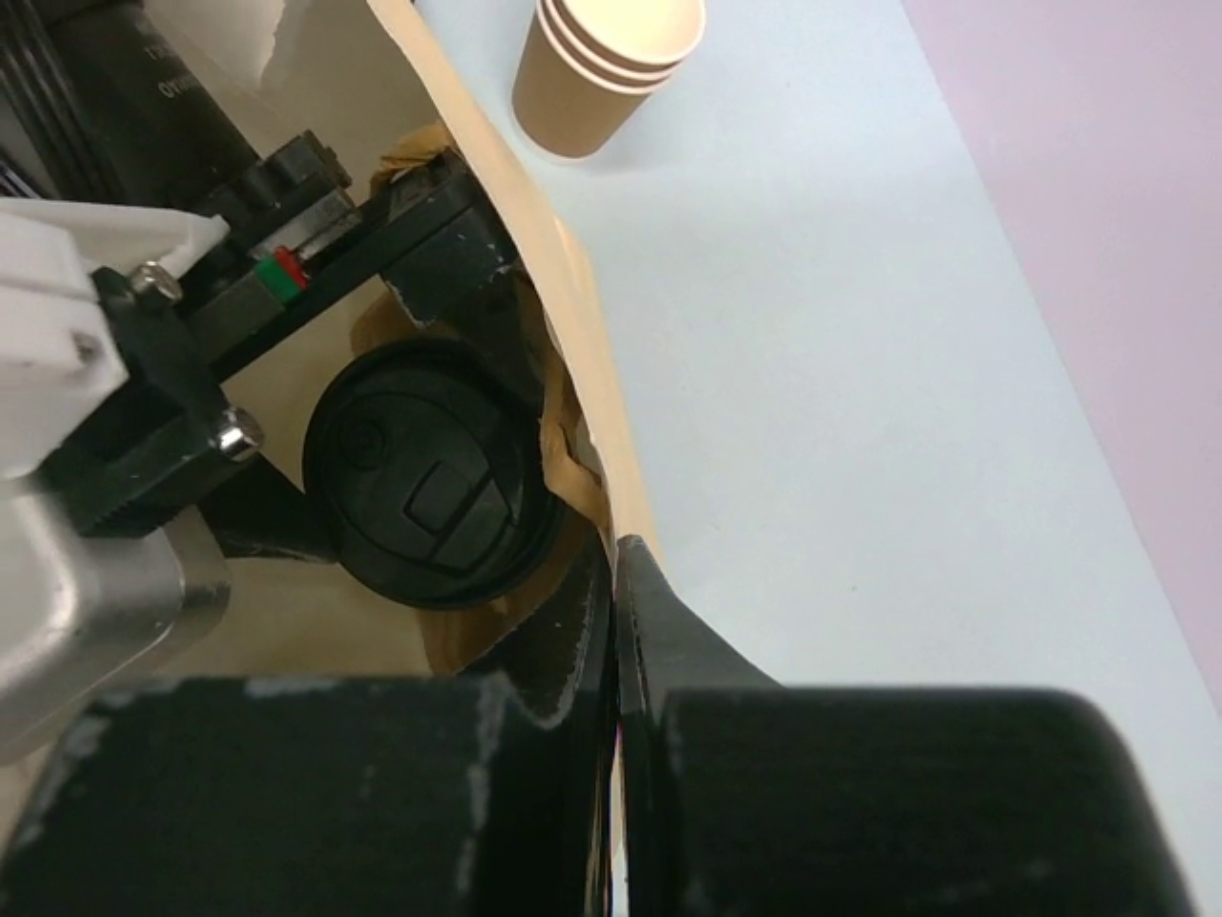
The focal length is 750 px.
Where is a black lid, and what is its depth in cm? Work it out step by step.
Location: (422, 469)
Edge pixels: (370, 352), (492, 597)
Size in the image = √((492 - 370)² + (597 - 352)²) = 274 px
Real size ≈ 8.7 cm
Distance from the camera = focal length × real size / size in the image = 750 × 8.7 / 274 = 23.8 cm
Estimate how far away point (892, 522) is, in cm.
52.6
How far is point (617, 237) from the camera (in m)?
0.49
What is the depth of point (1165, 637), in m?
0.63
